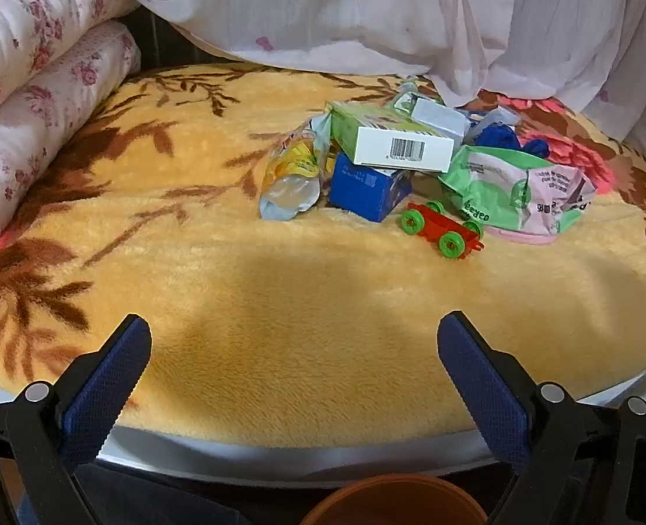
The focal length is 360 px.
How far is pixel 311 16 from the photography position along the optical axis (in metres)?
0.53

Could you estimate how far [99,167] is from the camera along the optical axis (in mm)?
356

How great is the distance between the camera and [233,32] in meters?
0.54

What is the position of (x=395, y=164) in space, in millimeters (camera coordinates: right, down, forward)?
(59, -76, 273)

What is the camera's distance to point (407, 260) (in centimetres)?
26.0

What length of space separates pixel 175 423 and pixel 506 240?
11.18 inches

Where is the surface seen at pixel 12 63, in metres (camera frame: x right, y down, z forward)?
(-0.300, -0.182, 0.206)

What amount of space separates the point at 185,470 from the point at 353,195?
0.46m

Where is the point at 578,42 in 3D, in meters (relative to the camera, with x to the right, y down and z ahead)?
(0.570, -0.445, 0.517)

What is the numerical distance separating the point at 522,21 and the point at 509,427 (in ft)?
2.57

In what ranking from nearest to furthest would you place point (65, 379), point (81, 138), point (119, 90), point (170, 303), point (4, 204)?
point (65, 379) → point (170, 303) → point (4, 204) → point (81, 138) → point (119, 90)

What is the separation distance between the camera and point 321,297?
228 mm

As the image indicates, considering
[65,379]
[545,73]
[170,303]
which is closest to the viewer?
[65,379]

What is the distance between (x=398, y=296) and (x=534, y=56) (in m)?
0.69

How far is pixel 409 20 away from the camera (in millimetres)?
525

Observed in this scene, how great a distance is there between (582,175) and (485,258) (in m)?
0.12

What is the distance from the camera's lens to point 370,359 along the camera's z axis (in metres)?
0.20

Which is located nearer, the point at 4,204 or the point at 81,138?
the point at 4,204

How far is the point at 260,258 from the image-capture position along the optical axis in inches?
9.71

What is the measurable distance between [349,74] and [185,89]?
29.6cm

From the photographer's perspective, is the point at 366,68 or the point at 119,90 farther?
the point at 366,68

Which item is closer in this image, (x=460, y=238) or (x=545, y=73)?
(x=460, y=238)

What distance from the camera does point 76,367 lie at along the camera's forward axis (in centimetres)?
7.4
